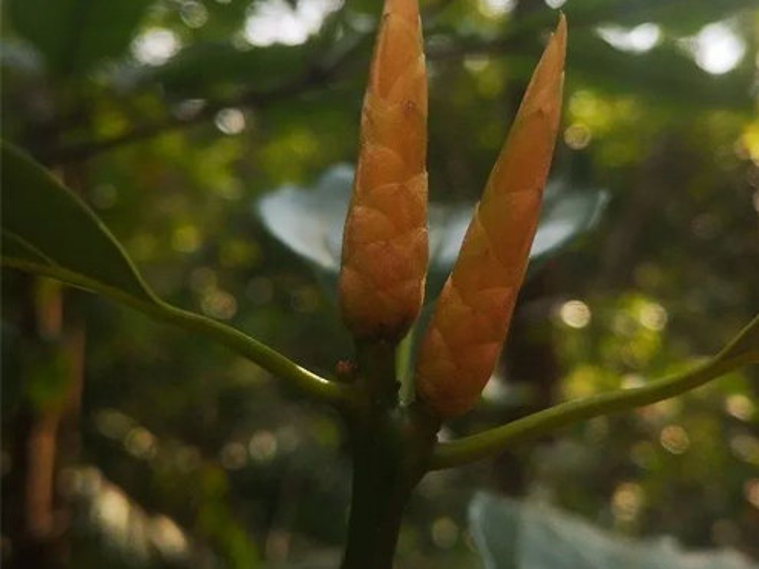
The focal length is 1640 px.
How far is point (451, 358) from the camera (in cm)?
18.2
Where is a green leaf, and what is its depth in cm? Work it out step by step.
Location: (445, 224)
Edges: (264, 224), (595, 221)
Size in pixels = √((595 - 264)² + (224 - 221)²) = 331 px
Physical size ≈ 6.1 cm
Distance from the camera = focal length · physical size / size in pixels = 1640 · 6.1 / 331 = 30.2 cm
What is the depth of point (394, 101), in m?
0.180
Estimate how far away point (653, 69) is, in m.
0.358
